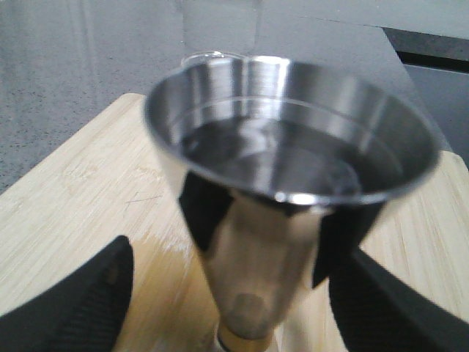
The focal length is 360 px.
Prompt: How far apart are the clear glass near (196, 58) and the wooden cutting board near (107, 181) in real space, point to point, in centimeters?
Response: 27.9

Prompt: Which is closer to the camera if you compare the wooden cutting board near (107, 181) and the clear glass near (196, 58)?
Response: wooden cutting board

